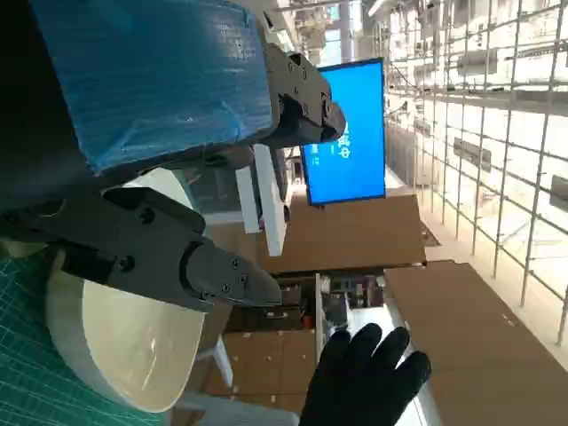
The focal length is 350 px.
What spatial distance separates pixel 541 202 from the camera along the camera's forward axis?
3797mm

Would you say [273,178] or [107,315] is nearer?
[107,315]

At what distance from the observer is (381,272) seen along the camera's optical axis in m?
4.404

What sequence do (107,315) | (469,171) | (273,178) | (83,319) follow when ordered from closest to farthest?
(83,319) → (107,315) → (273,178) → (469,171)

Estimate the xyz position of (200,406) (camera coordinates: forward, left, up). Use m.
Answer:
(1.325, 0.317, -0.735)

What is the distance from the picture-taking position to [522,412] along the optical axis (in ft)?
8.328

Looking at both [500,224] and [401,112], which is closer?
[500,224]

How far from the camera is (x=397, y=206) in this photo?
4.557m

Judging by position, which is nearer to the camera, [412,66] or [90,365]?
[90,365]

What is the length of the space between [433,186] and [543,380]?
10.891ft

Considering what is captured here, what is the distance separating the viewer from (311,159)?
1.553 m

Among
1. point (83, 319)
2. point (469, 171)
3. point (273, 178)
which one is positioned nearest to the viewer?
point (83, 319)

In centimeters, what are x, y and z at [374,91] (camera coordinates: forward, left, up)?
(137.1, -36.1, 48.8)

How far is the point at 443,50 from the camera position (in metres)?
4.880

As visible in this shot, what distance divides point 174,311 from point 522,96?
184.01 inches

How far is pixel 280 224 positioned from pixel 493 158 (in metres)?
4.018

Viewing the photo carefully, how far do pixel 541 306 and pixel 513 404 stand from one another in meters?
1.533

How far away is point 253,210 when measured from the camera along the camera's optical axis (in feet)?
4.845

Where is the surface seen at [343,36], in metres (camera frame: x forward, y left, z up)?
(4.926, -0.857, 2.542)

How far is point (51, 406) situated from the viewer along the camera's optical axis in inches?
10.52

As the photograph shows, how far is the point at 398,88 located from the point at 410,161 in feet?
3.903

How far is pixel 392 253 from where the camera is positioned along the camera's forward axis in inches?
173.79

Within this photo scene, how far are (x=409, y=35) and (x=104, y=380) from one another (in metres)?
5.968
